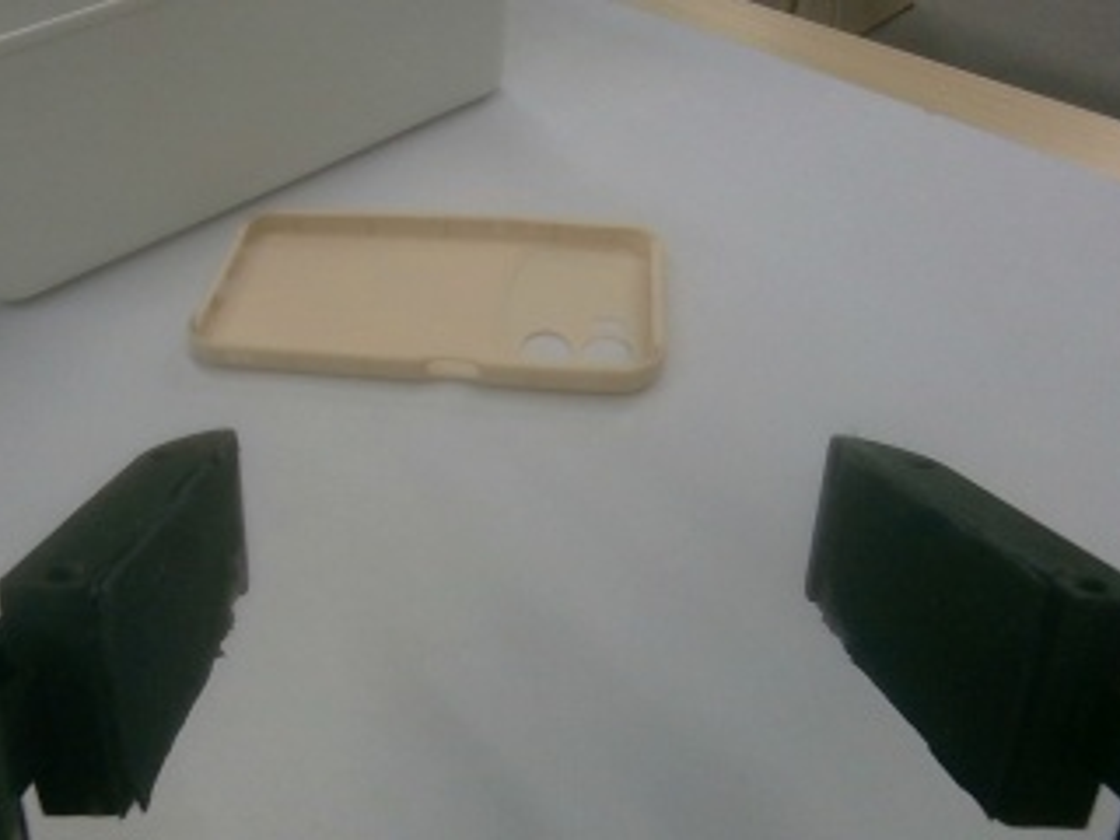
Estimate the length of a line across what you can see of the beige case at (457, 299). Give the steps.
Actual size: about 16.8 cm
Edges: (217, 284), (661, 312)
Apparent size = sqrt((661 - 217)^2 + (312 - 284)^2) = 445 px
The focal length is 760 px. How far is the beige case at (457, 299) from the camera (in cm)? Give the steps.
Distance from the camera = focal length * actual size / apparent size = 760 * 16.8 / 445 = 28.7 cm
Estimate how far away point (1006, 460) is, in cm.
22.0
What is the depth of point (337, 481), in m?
0.234
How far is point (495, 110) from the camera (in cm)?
36.7
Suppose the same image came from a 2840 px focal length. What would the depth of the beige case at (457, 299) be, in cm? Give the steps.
Distance from the camera = focal length * actual size / apparent size = 2840 * 16.8 / 445 = 107.2 cm
